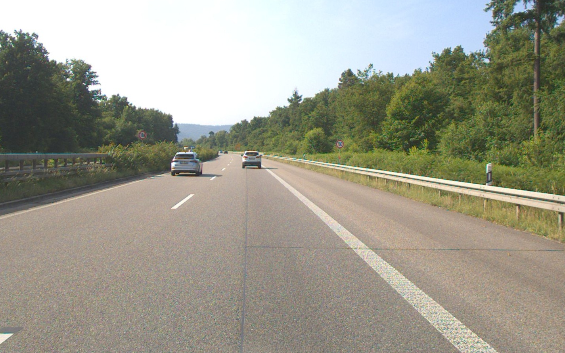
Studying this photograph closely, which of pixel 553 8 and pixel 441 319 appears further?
pixel 553 8

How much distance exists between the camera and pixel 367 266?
8898 millimetres

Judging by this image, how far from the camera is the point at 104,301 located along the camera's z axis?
6585 millimetres

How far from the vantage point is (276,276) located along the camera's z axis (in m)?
8.01

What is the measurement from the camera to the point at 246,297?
6.86 meters

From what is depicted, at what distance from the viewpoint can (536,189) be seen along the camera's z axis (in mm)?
16320

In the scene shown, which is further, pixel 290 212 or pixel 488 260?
pixel 290 212

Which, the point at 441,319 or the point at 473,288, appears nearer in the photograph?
the point at 441,319

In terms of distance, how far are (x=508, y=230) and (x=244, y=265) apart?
22.4 feet

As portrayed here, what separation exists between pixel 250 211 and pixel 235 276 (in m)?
8.79

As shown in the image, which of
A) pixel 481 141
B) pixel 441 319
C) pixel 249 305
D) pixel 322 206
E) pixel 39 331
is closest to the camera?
pixel 39 331

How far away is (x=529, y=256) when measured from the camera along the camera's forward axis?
1000 cm

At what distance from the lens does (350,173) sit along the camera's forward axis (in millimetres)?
37066

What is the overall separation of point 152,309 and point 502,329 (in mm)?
3275

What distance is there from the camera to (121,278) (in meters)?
7.72

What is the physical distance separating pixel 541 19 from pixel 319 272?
6165cm

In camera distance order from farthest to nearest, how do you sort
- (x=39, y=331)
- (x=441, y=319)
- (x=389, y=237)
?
(x=389, y=237) → (x=441, y=319) → (x=39, y=331)

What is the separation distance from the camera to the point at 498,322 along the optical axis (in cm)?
607

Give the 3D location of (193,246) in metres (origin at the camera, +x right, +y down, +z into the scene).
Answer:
(-1.46, 1.08, 10.49)

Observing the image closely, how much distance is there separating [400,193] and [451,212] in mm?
7149

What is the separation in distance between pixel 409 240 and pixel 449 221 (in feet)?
12.0

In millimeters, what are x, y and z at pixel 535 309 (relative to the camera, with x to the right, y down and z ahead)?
(2547, 1278, 6578)

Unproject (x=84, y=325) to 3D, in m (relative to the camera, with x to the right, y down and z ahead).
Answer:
(-1.78, 1.27, 5.75)
